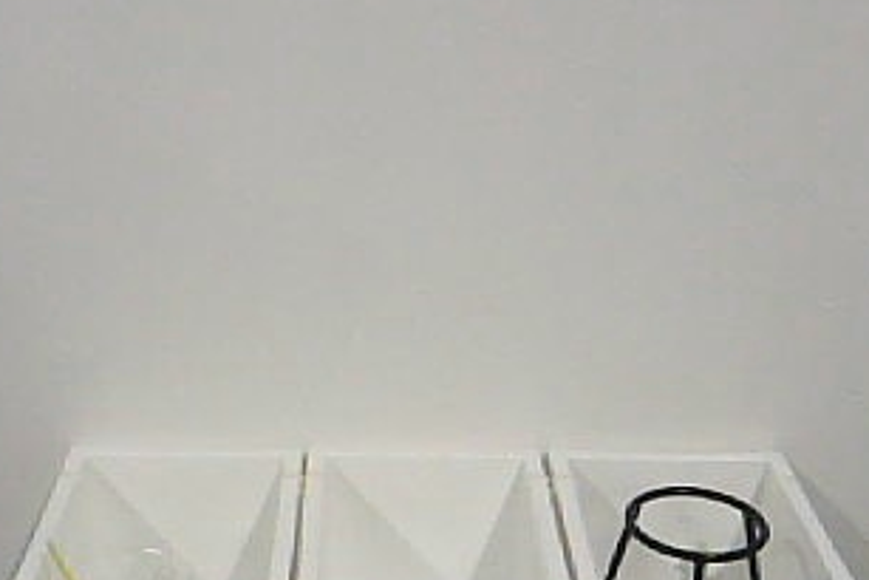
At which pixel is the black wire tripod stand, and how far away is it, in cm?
(694, 524), 92.1 cm
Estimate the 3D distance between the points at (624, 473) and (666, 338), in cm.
9.3
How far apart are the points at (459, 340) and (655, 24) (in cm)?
22.5
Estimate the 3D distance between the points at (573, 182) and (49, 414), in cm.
36.6
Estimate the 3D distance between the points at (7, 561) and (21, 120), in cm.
30.3
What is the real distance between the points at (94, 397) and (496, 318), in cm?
26.4
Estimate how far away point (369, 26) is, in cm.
81.1
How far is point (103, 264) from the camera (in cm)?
86.7
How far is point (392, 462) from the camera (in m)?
0.918
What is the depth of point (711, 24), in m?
0.811
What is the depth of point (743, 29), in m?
0.813
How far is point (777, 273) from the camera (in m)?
0.869
